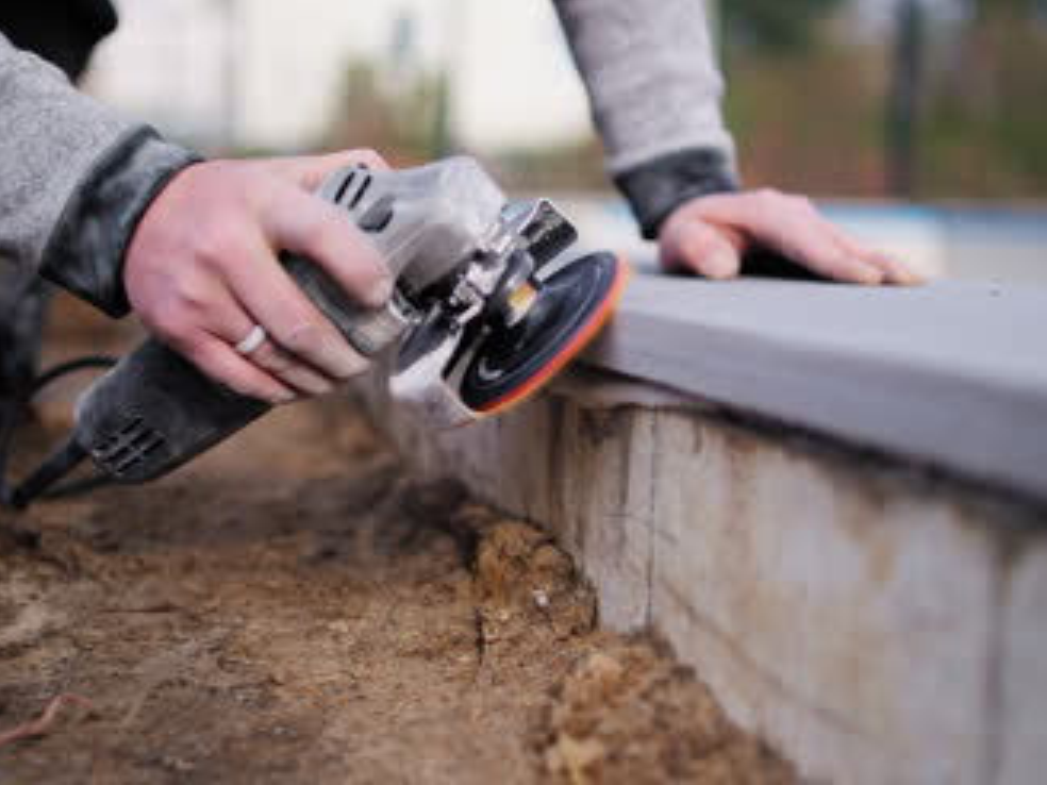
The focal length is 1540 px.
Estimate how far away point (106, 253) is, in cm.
62.9
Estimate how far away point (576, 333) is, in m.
0.678
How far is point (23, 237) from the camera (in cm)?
64.1
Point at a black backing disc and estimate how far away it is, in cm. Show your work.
Location: (544, 333)
Edge pixels: (467, 403), (620, 260)
Span in the image = sqrt((620 - 467)^2 + (403 - 260)^2) = 209 px
Physical span: about 9.5 cm
Distance = focal length * physical span / span in the image = 1540 * 9.5 / 209 = 70.0 cm
